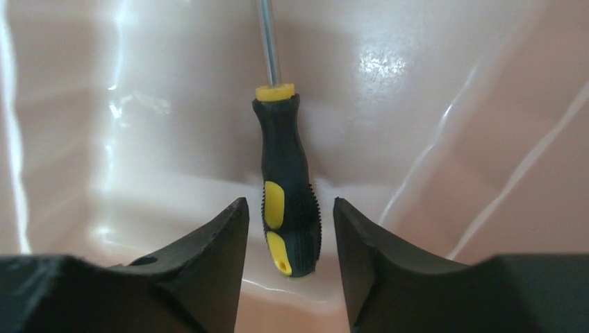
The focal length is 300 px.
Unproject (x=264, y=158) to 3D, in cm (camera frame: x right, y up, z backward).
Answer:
(-1.4, 0.5, -14.5)

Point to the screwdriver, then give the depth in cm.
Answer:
(285,166), 14.2 cm

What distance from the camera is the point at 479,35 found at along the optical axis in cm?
13.3

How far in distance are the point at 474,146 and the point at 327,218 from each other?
8.7 cm

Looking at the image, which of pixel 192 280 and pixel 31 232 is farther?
pixel 31 232

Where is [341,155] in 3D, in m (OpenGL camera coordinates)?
(0.025, 0.007, -0.162)

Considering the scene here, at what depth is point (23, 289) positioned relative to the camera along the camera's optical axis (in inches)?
1.28

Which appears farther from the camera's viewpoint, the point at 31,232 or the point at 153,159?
the point at 153,159

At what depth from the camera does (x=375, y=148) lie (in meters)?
0.160

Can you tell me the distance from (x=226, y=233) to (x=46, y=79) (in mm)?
92

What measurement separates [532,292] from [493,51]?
13.8 centimetres

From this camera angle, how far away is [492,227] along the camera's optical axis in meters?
0.124

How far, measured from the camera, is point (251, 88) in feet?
0.483

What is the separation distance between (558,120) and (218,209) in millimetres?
166

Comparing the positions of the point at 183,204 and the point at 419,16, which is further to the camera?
the point at 183,204

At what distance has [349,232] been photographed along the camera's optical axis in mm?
109

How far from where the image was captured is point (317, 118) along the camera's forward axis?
15.3 cm

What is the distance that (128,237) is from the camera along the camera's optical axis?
188 millimetres
